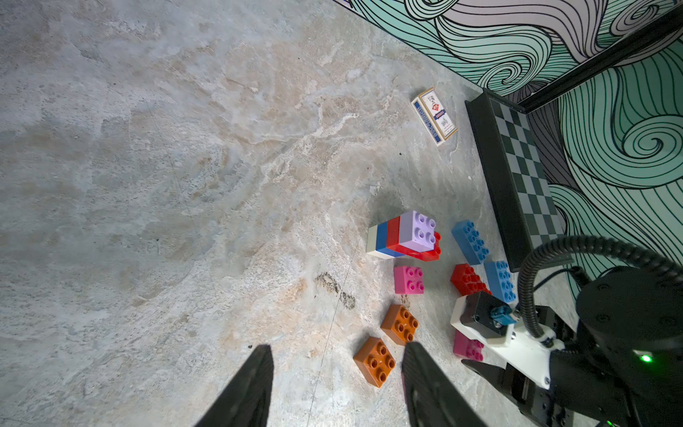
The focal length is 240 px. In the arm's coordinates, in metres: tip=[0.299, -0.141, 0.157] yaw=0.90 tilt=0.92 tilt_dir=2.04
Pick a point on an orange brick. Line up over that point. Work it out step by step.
Orange brick: at (375, 360)
Spot straight below the gripper: (258, 327)
Offset right in the picture ≈ 0.119 m
Offset up in the picture ≈ -0.034 m
Picture right, in the arm's axes = (cos(yaw), sin(yaw)) = (cos(0.90), sin(0.90)) = (0.622, 0.783)
Picture up, in the arm's axes = (-sin(yaw), cos(yaw)) = (-0.783, 0.622)
Move = offset right × picture right + offset up × picture up = 0.119 × (0.622, 0.783) + (-0.034) × (-0.783, 0.622) = (0.101, 0.072) m
Goal = tip + move = (0.299, -0.141) + (0.101, 0.072) = (0.400, -0.069) m
Length of the move = √(0.101² + 0.072²) = 0.124 m
Lined up already (within 0.02 m)? 0.124 ≥ 0.02, so no
